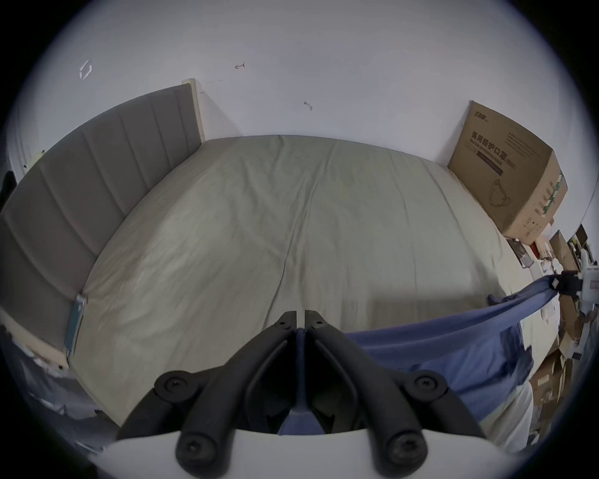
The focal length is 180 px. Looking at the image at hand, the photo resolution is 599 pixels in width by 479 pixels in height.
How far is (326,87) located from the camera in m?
0.626

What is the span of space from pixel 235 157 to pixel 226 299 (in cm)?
57.0

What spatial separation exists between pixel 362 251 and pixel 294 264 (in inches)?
5.42

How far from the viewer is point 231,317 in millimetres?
247

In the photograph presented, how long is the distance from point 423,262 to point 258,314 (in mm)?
352

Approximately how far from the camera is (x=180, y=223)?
0.374 m

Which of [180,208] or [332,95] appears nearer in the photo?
[180,208]

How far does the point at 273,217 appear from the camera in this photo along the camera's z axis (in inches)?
15.52

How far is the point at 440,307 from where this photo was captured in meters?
0.260

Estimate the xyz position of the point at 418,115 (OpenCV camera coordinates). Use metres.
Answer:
(0.630, -0.665, 0.645)

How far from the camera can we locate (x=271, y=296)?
0.275 metres

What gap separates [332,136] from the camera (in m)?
0.819

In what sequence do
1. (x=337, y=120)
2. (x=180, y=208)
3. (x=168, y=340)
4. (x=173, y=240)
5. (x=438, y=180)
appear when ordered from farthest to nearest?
(x=337, y=120), (x=438, y=180), (x=180, y=208), (x=173, y=240), (x=168, y=340)

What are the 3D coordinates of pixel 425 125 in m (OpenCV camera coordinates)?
(0.691, -0.633, 0.677)

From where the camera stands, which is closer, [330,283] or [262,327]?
[262,327]

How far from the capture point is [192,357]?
196mm

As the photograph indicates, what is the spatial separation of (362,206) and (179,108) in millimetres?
864

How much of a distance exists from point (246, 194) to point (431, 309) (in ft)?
1.661

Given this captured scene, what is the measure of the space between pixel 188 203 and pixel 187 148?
47.2cm

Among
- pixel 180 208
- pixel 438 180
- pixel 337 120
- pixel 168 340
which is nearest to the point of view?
pixel 168 340

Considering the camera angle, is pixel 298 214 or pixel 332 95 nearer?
pixel 298 214

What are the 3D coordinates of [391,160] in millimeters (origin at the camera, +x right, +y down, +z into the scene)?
(414, -362, 682)

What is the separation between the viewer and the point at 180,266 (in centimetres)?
29.8
